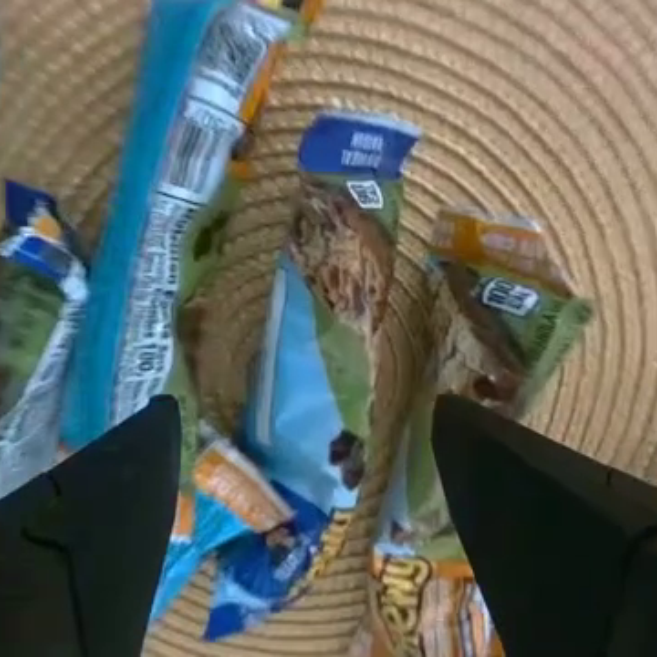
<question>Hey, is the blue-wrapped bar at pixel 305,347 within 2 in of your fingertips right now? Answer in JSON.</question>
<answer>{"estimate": true}</answer>
